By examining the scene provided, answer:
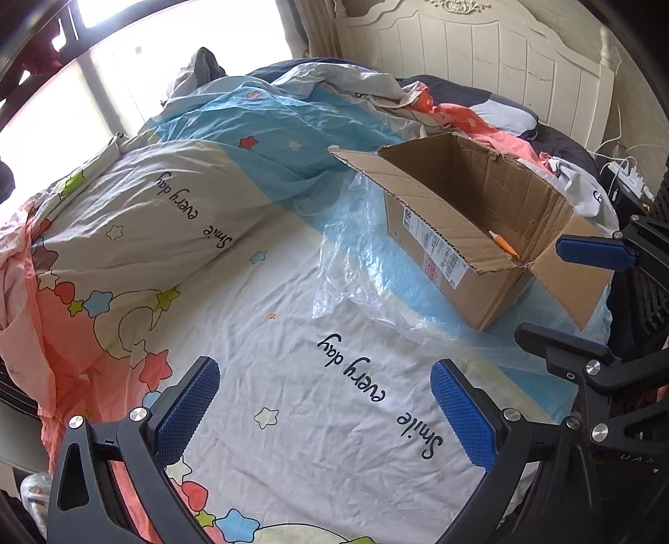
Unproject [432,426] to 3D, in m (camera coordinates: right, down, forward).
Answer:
(0.128, 0.166, 0.253)

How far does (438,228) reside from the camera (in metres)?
0.175

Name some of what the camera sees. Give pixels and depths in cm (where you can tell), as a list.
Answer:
- clear plastic bag (356, 259)
- rumpled duvet (138, 200): 35.0 cm

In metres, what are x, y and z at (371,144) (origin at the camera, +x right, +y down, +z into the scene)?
(0.110, -0.333, 0.535)

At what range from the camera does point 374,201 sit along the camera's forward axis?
42.3cm

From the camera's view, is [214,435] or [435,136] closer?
[214,435]

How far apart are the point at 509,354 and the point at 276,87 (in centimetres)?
71.5

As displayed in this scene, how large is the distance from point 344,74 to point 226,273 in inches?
21.58

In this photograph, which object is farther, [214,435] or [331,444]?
[214,435]

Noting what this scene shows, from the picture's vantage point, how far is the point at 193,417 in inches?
3.21

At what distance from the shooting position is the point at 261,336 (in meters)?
0.367

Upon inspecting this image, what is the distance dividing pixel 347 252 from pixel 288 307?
0.412 feet

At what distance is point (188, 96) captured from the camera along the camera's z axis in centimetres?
39.1

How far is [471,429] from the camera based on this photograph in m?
0.068

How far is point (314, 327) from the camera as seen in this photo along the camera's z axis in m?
0.359

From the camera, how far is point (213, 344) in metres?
0.373

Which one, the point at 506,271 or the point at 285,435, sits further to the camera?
the point at 285,435

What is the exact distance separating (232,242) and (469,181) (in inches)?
18.07
